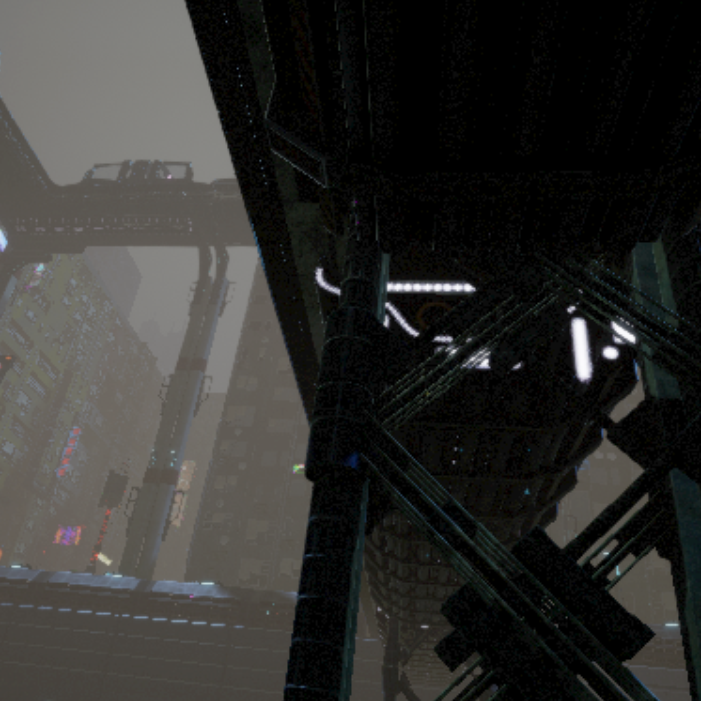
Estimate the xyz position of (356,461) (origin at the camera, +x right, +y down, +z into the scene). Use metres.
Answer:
(0.03, 0.73, 3.86)

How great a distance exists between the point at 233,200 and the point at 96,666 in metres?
32.0

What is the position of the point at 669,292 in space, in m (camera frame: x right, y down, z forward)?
(2.49, -0.43, 4.89)

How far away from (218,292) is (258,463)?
1370cm

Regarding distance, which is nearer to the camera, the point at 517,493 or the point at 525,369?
the point at 525,369

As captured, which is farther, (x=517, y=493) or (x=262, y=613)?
(x=262, y=613)

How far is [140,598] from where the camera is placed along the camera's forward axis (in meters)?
30.1

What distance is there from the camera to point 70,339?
78524mm

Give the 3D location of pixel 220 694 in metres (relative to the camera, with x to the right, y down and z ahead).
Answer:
(-6.23, 16.42, 26.65)

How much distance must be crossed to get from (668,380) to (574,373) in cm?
120

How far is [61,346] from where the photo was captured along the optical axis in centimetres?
7630

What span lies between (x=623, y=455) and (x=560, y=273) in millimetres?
44324

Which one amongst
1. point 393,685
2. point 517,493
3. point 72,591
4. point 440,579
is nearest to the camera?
point 517,493

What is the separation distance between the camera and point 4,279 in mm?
49323

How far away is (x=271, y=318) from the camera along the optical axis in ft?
174

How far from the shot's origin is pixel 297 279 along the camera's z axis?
311 inches

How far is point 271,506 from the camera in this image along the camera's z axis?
44196 mm

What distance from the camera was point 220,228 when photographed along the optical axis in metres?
47.6

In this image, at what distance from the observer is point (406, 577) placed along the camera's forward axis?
39.6 ft

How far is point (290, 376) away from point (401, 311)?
146 feet

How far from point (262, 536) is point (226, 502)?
365 centimetres

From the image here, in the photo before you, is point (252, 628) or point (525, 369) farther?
point (252, 628)

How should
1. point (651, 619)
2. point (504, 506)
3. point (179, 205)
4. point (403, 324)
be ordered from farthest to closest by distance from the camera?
point (179, 205) > point (651, 619) > point (504, 506) > point (403, 324)
